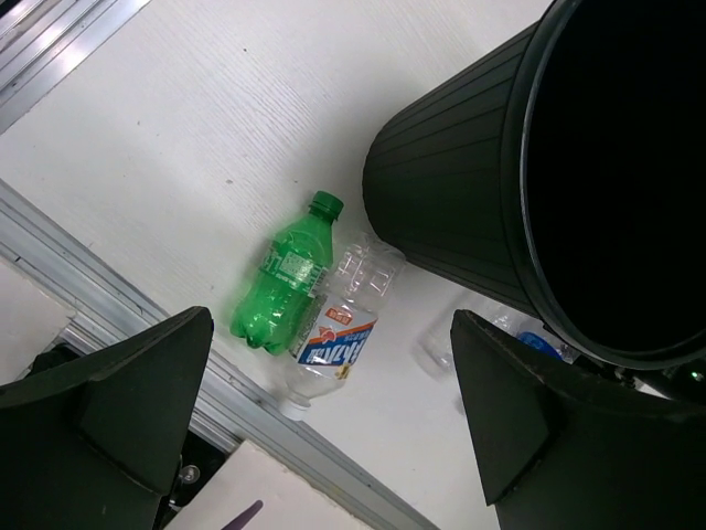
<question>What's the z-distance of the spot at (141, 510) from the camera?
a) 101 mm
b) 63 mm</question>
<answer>a) 101 mm</answer>
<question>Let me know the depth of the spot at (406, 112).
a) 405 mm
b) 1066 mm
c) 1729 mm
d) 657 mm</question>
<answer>a) 405 mm</answer>
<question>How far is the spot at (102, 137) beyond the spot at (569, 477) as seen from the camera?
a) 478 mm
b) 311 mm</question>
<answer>b) 311 mm</answer>
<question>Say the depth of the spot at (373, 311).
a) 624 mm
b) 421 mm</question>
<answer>b) 421 mm</answer>
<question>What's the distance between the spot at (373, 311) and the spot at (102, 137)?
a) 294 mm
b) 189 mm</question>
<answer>a) 294 mm</answer>
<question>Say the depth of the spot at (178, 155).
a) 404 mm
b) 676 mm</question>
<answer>a) 404 mm</answer>
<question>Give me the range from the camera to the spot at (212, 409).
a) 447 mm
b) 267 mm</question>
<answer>a) 447 mm</answer>
